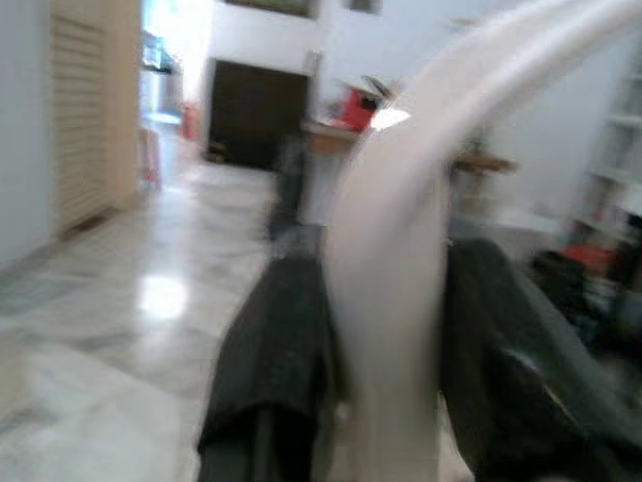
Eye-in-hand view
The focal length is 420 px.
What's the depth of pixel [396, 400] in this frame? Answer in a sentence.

Seen from the camera, pixel [396, 400] lies at a depth of 3.0 inches.

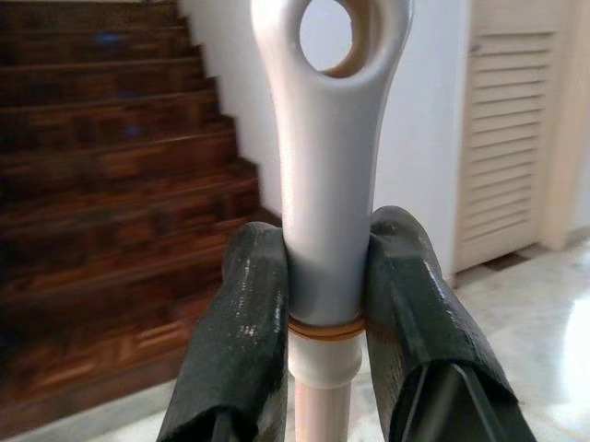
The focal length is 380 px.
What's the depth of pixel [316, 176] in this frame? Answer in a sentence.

Seen from the camera, pixel [316, 176] lies at a depth of 2.9 inches.

